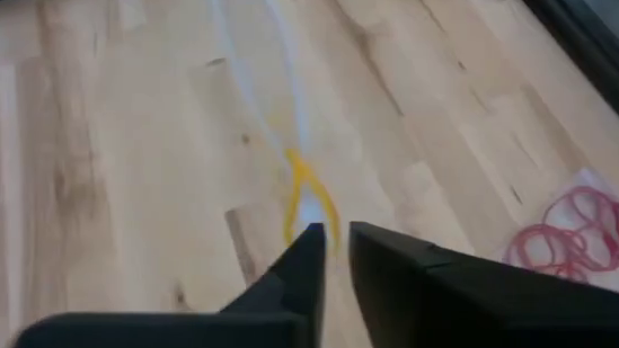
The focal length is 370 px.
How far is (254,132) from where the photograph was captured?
13.01 inches

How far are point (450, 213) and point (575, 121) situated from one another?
15.2 cm

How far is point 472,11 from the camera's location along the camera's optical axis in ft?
1.252

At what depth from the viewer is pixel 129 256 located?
289 mm

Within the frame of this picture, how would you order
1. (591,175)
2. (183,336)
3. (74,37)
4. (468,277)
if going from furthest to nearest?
1. (74,37)
2. (591,175)
3. (468,277)
4. (183,336)

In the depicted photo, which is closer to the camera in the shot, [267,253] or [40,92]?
[267,253]

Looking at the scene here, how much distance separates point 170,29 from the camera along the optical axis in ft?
1.234

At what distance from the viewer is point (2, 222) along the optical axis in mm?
300

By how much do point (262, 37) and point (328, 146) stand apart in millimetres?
140

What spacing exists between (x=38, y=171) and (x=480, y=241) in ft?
1.254

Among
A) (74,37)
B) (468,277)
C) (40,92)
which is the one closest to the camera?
(468,277)

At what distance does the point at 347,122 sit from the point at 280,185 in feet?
0.280

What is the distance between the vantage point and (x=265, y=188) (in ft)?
1.018

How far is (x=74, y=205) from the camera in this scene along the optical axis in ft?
1.001

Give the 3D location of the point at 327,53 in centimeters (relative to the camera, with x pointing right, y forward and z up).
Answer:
(1.8, 36.3, 12.0)

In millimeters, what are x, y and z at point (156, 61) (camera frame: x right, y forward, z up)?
(-154, 361, 113)

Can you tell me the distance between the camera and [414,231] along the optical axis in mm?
296

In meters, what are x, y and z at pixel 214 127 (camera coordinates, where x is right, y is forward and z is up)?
(-0.087, 0.332, 0.042)

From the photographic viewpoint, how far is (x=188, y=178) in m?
0.314

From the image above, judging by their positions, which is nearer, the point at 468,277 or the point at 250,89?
the point at 468,277

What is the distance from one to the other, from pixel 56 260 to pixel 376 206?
26.3 cm

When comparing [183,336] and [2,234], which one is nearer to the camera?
[183,336]

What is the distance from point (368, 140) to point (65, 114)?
285mm
